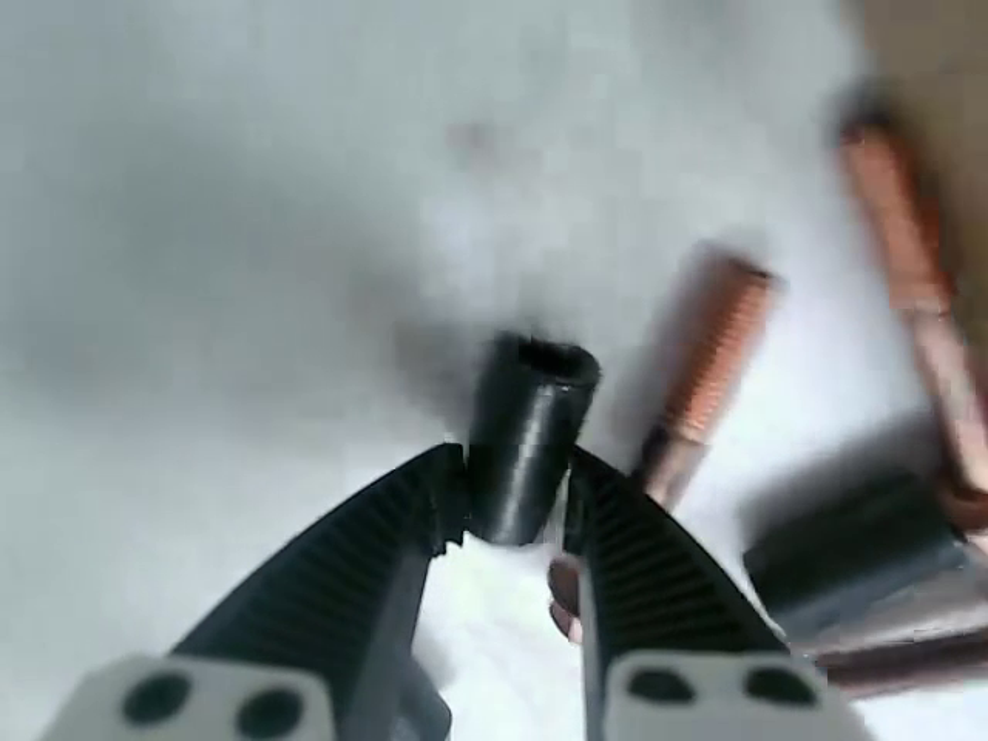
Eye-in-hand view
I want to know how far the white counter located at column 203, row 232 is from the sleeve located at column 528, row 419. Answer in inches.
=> 2.3
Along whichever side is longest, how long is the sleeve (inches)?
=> 1.5
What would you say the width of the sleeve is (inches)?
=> 0.7
